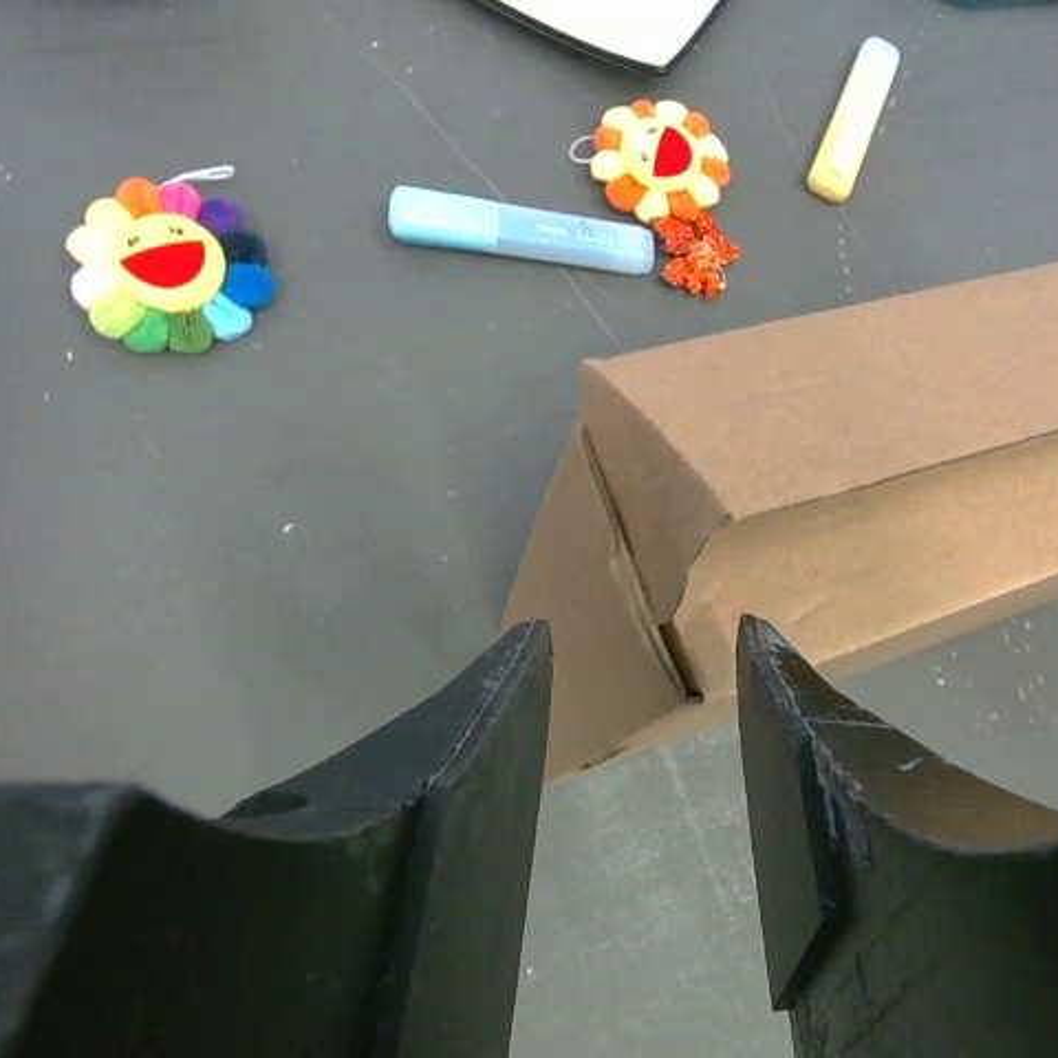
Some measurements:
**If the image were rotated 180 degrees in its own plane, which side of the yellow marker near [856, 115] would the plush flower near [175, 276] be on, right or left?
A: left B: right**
B: right

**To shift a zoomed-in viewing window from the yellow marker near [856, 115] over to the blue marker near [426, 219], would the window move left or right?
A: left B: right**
A: left

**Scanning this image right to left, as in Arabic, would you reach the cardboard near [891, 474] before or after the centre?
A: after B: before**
B: before

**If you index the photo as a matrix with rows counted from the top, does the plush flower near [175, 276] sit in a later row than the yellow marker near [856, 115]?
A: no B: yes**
B: yes

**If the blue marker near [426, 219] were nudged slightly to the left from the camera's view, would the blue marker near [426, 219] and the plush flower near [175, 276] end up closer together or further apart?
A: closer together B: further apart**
A: closer together

